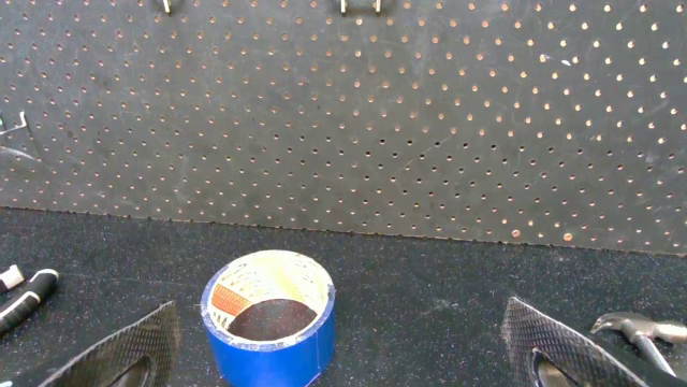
Q1. Self-check: in my camera frame, up or down to aim at the hammer located at <638, 327>?
A1. Down

Q2. For a straight-on approach to the blue tape roll located at <284, 361>, what lateral and vertical repositioning does the gripper need first?
A2. Left: 37 millimetres, then down: 122 millimetres

Q3. How far in front of the tool tip does the blue tape roll located at <284, 361> sit along the gripper's axis, ignoring sideways offset?
A3. Around 71 millimetres

Q4. Determine the left-right offset of the hammer located at <638, 327> from the fingertips.
A4. Right: 222 millimetres

Q5. Tell me the along-axis distance from the gripper's tips to the hammer located at <638, 327>.
A5. Around 117 millimetres

